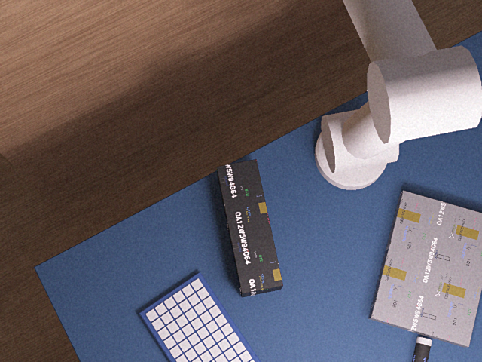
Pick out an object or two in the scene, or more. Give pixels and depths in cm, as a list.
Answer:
- box [431, 270]: 139.4 cm

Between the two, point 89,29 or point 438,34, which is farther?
point 438,34

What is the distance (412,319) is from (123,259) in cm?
52.2

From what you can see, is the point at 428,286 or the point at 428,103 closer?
the point at 428,103

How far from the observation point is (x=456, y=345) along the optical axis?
1.393m

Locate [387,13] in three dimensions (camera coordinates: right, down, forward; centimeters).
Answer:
(18.1, -20.7, 97.3)

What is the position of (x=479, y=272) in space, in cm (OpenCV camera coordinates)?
(42.1, 16.2, 139.4)

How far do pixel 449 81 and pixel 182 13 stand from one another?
86.2 cm

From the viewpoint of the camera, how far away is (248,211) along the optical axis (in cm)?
137.3

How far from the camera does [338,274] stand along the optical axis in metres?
1.423

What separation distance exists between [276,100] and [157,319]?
113.4cm

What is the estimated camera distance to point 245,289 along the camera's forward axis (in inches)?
52.81

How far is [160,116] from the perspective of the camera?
2.166 m

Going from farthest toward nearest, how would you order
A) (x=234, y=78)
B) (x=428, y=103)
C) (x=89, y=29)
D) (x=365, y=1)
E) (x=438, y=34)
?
1. (x=438, y=34)
2. (x=234, y=78)
3. (x=89, y=29)
4. (x=365, y=1)
5. (x=428, y=103)

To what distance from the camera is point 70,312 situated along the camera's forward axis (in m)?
1.402

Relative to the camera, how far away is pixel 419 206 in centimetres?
142.1

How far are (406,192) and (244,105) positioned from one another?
102.1 centimetres

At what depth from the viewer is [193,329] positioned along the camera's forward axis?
1.380 m
